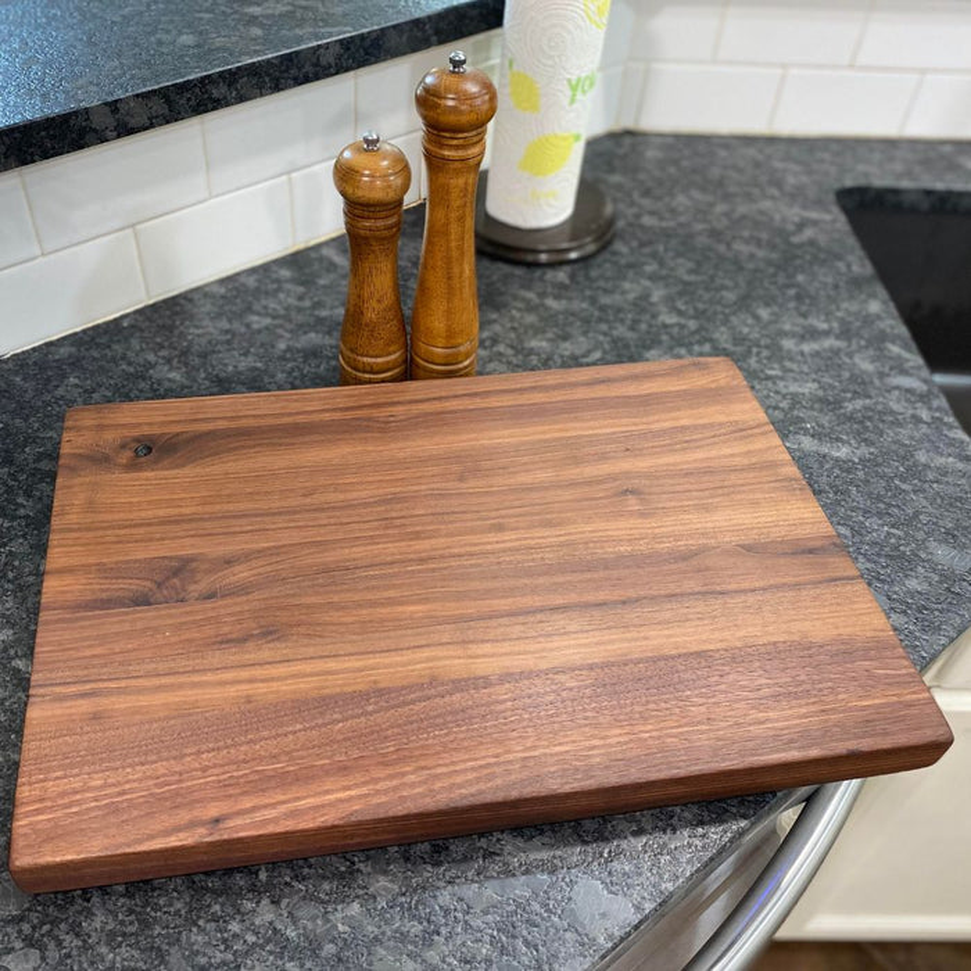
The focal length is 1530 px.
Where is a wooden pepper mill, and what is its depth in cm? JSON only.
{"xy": [450, 218], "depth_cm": 115.4}
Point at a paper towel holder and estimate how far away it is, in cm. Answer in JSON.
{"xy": [552, 237], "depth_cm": 145.3}
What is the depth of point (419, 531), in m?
1.09
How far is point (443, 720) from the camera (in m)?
0.98
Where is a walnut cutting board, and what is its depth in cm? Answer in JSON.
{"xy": [440, 622], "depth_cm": 102.9}
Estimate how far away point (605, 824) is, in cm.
100.1
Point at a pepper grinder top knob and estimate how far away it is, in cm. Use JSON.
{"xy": [455, 97], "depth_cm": 108.8}
